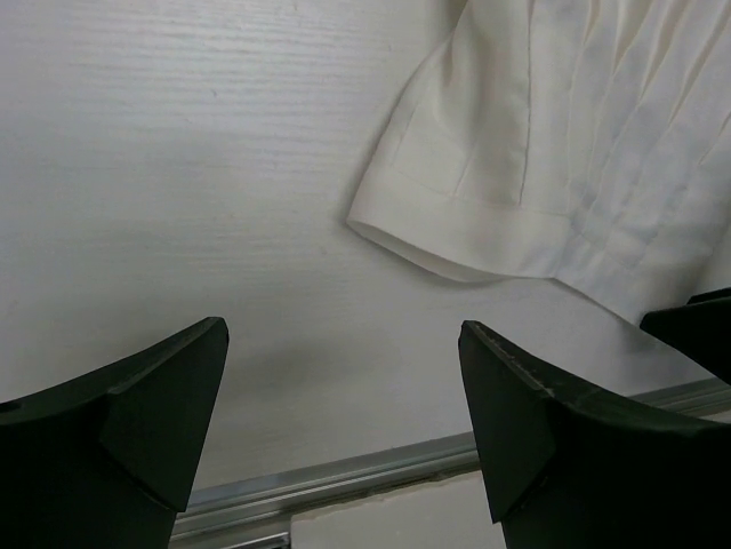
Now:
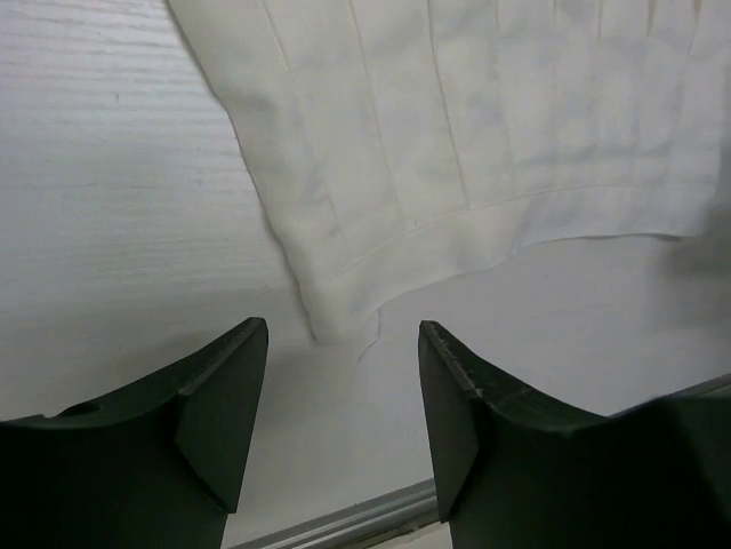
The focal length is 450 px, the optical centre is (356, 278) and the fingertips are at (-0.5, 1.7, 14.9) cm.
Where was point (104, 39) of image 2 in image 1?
[207, 48]
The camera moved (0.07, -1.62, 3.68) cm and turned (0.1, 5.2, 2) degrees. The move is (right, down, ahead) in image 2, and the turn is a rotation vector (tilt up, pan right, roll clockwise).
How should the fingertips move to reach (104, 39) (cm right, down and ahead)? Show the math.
Same point in image 1: (207, 48)
Lens distortion: small
Corrected for the turn = (207, 48) rotated by (-0.1, -5.2, -2) degrees = (152, 47)
Shift in x = 152 - 104 = 48 px
Pixels from centre = 152 - 356 = -204 px
Depth = (focal length · move right - pixels from centre · move ahead) / shift = (450 · 0.07 - (-204) · 3.68) / 48 = (31.5 - (-750.72)) / 48 = 782.22 / 48 = 16.3 cm
Right of the camera ≈ -9.3 cm
Down from the camera ≈ -8.8 cm
From the fingertips = (right, down, depth) - fingertips = (-9.3, -8.8, 16.3) - (-0.5, 1.7, 14.9) = (-8.8, -10.5, 1.4) cm
Between the fingers? no
